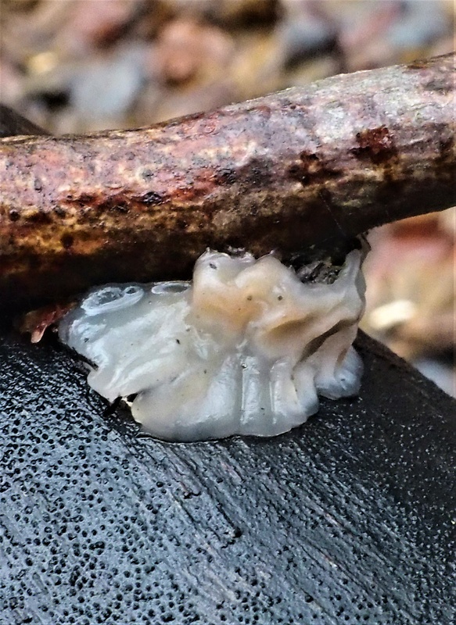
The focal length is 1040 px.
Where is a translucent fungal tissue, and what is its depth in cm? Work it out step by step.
Pixel: (223, 346)
Edge pixels: (63, 341), (354, 337)
Size in pixels = sqrt((354 - 63)^2 + (341 - 337)^2) = 291 px
Physical size ≈ 2.4 cm
Distance = focal length * physical size / size in pixels = 1040 * 2.4 / 291 = 8.6 cm
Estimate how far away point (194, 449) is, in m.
0.082
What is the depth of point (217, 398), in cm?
8.4
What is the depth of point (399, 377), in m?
0.096
